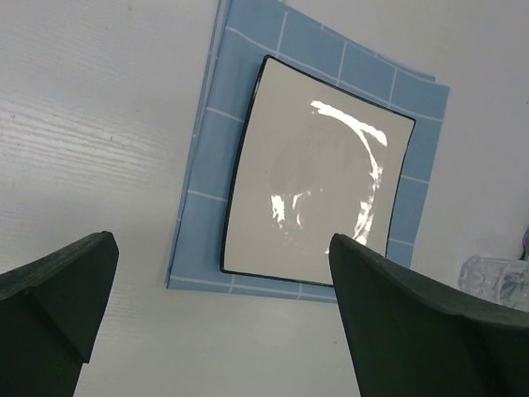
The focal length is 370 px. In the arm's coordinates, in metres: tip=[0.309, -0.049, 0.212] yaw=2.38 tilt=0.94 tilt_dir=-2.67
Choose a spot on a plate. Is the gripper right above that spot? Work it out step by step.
Plate: pixel (323, 186)
Where the gripper would land: (140, 210)
Offset right in the image ≈ 0.197 m
Offset up in the image ≈ 0.024 m
Image right, in the arm's axes = (cos(yaw), sin(yaw)) = (cos(2.38), sin(2.38)) = (-0.724, 0.690)
Image up, in the arm's axes = (-sin(yaw), cos(yaw)) = (-0.690, -0.724)
Move = offset right × image right + offset up × image up = 0.197 × (-0.724, 0.690) + 0.024 × (-0.690, -0.724) = (-0.159, 0.119) m
New position = tip + move = (0.309, -0.049) + (-0.159, 0.119) = (0.150, 0.070) m
Distance to move = √((-0.159)² + 0.119²) = 0.199 m
Lined up (within 0.02 m)? 0.199 ≥ 0.02, so no
